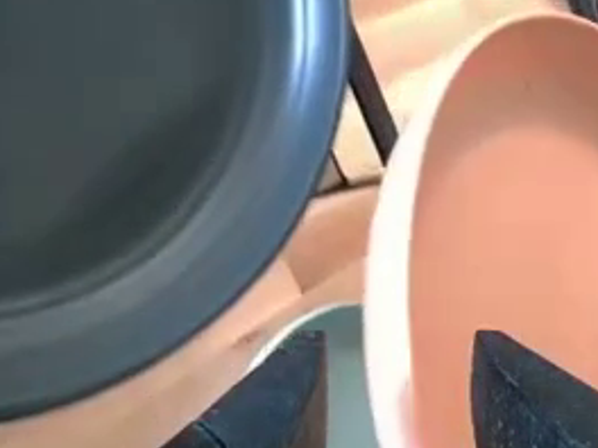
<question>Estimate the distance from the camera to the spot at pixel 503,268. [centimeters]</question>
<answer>About 19.7 centimetres</answer>
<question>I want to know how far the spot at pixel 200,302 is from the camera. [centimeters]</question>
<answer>About 18.2 centimetres</answer>
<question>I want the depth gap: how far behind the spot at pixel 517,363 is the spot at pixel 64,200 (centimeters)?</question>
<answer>About 8.6 centimetres</answer>
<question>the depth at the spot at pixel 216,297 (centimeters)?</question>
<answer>About 18.3 centimetres</answer>
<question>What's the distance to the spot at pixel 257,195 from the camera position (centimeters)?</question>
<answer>About 19.6 centimetres</answer>
